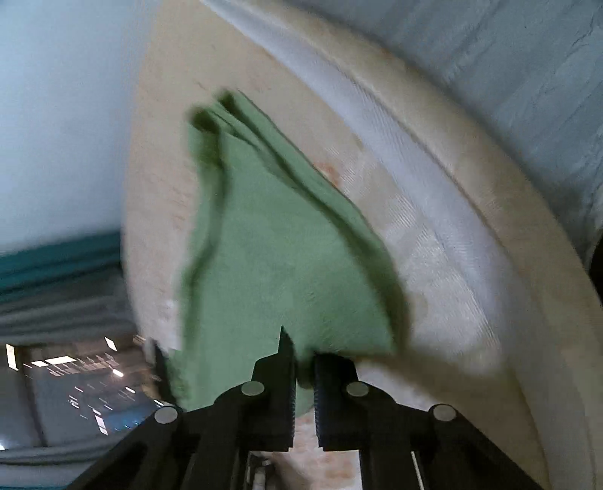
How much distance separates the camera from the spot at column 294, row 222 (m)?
0.121

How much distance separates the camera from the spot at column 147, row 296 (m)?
0.689

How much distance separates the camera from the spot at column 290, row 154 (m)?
0.143

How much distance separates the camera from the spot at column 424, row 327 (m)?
0.106

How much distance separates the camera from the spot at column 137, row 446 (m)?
0.043

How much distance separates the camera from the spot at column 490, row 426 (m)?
0.083

